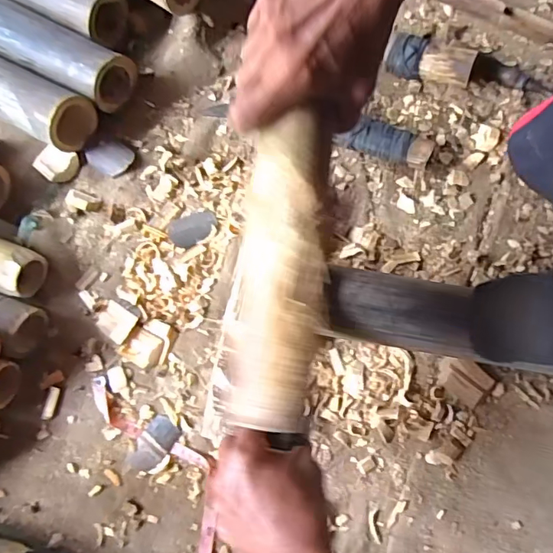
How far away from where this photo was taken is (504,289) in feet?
1.521

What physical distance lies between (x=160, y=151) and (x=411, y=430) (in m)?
0.448

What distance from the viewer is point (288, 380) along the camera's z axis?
1.125 ft

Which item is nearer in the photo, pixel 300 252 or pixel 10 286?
pixel 300 252

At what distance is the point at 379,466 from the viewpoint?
532 millimetres

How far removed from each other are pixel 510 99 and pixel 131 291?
526 mm

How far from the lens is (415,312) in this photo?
46.9cm

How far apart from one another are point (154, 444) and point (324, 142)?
374mm

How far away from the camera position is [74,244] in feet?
2.040

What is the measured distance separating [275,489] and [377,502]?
0.660 feet

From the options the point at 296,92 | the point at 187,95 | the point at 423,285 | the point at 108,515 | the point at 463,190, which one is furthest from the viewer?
the point at 187,95

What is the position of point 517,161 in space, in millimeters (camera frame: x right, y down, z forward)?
(155, -74, 308)

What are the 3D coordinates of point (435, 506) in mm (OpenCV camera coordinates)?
(170, 244, 515)

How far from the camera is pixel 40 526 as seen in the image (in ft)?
1.763

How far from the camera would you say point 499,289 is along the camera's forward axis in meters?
0.465

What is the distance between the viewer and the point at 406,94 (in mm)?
632

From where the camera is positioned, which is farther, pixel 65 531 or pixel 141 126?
pixel 141 126

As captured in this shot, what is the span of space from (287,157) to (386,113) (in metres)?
0.325

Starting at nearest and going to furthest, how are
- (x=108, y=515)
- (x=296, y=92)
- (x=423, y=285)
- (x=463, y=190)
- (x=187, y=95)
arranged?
(x=296, y=92) → (x=423, y=285) → (x=108, y=515) → (x=463, y=190) → (x=187, y=95)

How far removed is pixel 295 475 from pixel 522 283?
0.277 m

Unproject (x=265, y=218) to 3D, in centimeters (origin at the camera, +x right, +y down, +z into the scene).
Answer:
(-0.7, -4.2, 36.1)

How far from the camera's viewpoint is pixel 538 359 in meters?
0.439

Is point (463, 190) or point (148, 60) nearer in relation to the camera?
point (463, 190)
